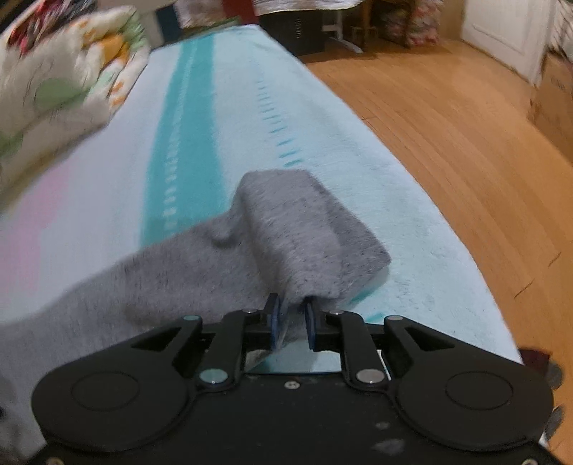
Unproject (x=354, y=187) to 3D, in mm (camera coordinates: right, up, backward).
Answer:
(60, 54, -264)

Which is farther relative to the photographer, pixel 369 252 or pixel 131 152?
pixel 131 152

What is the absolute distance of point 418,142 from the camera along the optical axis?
79.3 cm

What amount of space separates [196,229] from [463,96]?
1350 mm

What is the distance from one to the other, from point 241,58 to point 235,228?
1.706 ft

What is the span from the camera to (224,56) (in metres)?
0.533

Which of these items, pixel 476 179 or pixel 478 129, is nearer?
pixel 476 179

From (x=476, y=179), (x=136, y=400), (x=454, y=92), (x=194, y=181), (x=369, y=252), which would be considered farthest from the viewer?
(x=454, y=92)

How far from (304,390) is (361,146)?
0.295m

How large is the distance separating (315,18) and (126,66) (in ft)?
3.542

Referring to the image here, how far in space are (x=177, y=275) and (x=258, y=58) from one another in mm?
528

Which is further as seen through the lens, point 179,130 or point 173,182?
point 179,130

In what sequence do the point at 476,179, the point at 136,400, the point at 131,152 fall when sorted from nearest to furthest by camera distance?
the point at 136,400 → the point at 131,152 → the point at 476,179

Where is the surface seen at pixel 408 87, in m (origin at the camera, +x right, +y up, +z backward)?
(0.522, 0.700, -1.008)

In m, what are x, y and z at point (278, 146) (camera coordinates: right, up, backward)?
(-0.020, 0.115, -0.315)

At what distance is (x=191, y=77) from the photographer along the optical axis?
0.492 m

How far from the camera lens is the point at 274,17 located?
1041 mm

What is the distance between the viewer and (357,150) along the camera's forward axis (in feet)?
0.971

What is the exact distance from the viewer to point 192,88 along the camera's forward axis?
0.453 m

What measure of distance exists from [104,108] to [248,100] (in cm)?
35.2

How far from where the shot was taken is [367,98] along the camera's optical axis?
3.167ft

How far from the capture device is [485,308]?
0.602ft

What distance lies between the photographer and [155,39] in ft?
2.206
